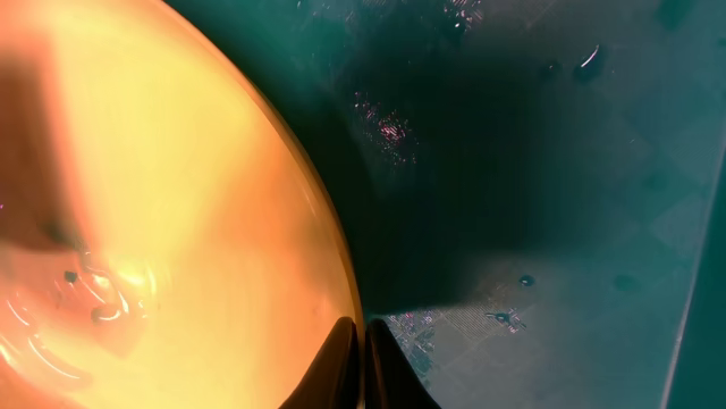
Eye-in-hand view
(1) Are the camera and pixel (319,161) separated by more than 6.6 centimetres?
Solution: Yes.
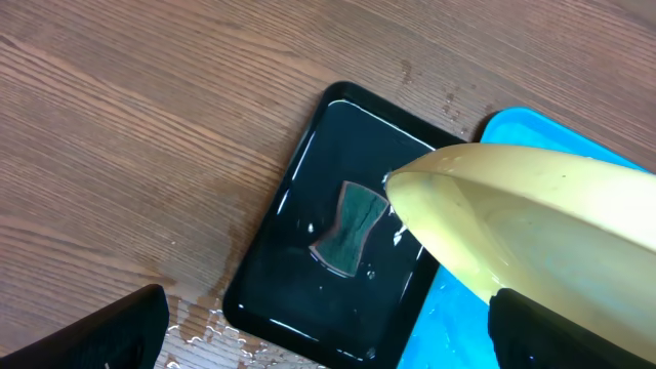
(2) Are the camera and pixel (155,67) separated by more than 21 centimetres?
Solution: Yes.
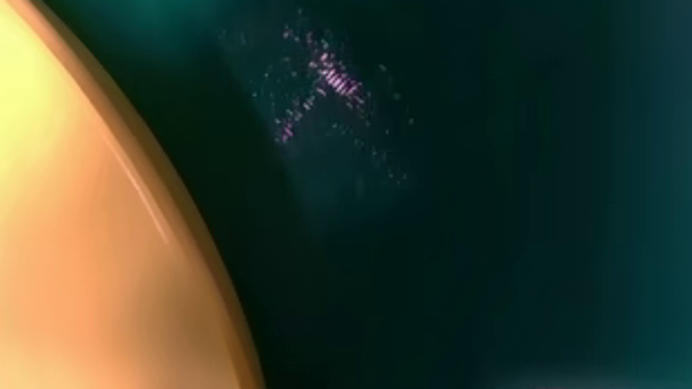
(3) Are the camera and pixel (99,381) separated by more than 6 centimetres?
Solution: Yes.
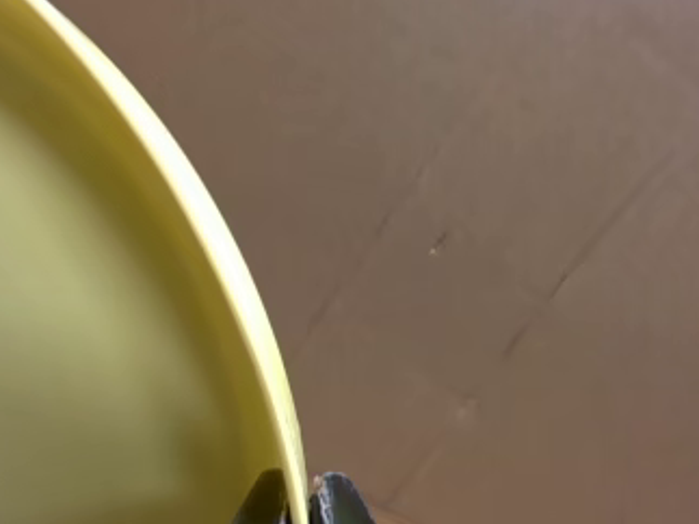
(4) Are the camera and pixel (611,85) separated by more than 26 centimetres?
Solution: Yes.
